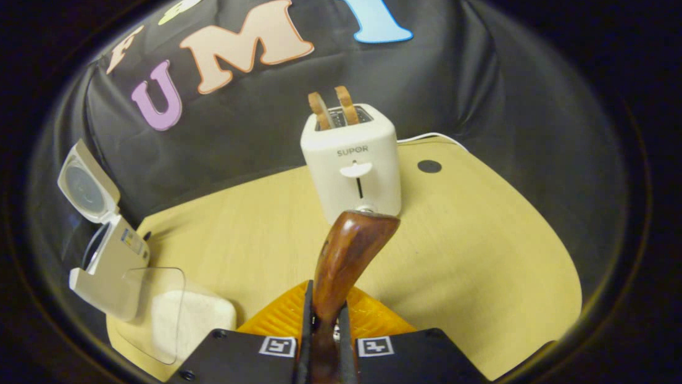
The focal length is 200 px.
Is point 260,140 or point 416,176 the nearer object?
point 416,176

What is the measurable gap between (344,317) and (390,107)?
59.5 cm

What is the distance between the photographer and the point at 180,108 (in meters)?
0.451

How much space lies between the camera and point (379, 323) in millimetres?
82

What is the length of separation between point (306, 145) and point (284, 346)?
0.772 feet

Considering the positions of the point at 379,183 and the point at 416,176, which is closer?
the point at 379,183

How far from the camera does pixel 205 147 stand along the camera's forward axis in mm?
569

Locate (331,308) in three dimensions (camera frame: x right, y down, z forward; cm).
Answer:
(-0.4, 7.2, 9.1)

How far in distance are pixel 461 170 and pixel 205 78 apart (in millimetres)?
770

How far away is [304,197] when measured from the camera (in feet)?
1.377

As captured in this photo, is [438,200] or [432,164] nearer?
[438,200]

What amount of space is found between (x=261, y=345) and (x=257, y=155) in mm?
662

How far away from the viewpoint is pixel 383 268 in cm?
24.5

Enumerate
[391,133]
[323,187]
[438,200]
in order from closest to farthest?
1. [391,133]
2. [323,187]
3. [438,200]

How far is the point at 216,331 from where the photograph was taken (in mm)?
55

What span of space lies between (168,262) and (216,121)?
502 mm

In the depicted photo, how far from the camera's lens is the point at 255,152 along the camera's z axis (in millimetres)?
620

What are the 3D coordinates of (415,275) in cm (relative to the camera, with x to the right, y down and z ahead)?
(9.8, 12.0, 22.4)

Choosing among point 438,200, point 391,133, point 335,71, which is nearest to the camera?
point 391,133

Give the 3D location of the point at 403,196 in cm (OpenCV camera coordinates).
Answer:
(11.4, 0.9, 35.3)

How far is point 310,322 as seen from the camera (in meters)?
0.083

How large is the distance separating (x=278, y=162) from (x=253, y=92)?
283mm

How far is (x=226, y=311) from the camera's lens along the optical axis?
19.1cm
